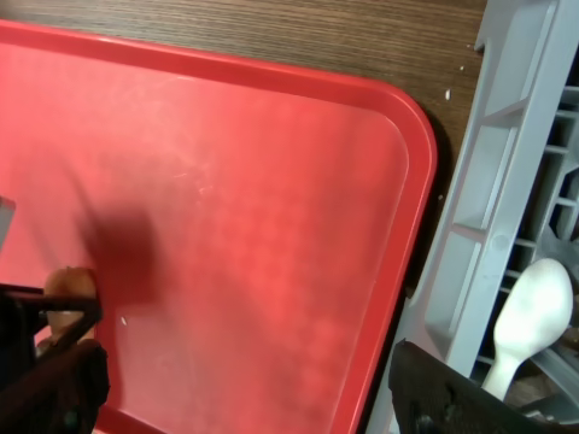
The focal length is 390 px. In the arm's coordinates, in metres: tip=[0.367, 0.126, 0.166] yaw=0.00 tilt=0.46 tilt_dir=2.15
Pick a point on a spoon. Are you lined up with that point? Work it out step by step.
Spoon: at (533, 320)
Where the gripper would land: (315, 256)
Error right in the picture ≈ 0.107 m
Error up in the picture ≈ -0.017 m
Picture right, in the arm's axes = (cos(yaw), sin(yaw)) = (cos(0.00), sin(0.00)) = (1.000, 0.000)
Picture up, in the arm's axes = (-sin(yaw), cos(yaw)) = (0.000, 1.000)
Move = error right × picture right + error up × picture up = 0.107 × (1.000, 0.000) + (-0.017) × (0.000, 1.000) = (0.107, -0.017) m
New position = tip + move = (0.367, 0.126) + (0.107, -0.017) = (0.474, 0.109) m
Length of the move = √(0.107² + (-0.017)²) = 0.108 m
Lined up (within 0.02 m)? 0.108 ≥ 0.02, so no
